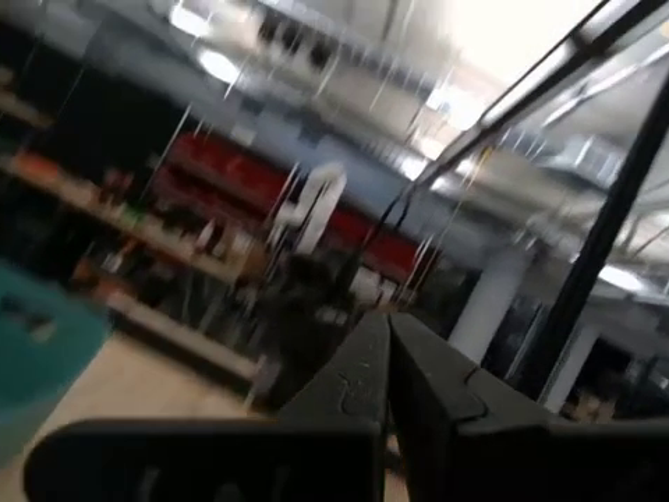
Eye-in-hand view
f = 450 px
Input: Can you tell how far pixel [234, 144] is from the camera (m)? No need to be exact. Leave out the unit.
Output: 4.5
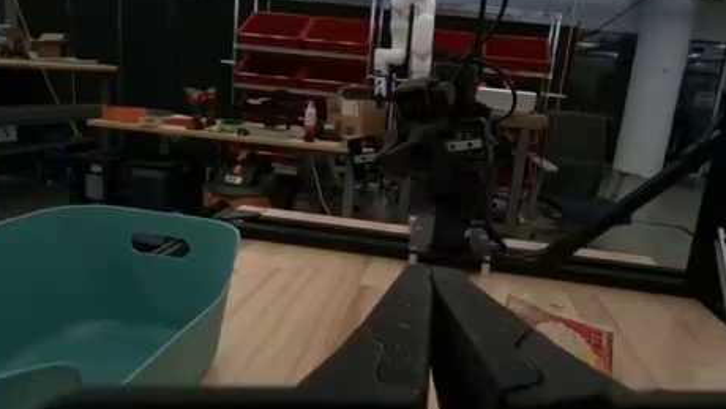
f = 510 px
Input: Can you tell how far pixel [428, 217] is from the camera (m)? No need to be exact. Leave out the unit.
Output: 0.8
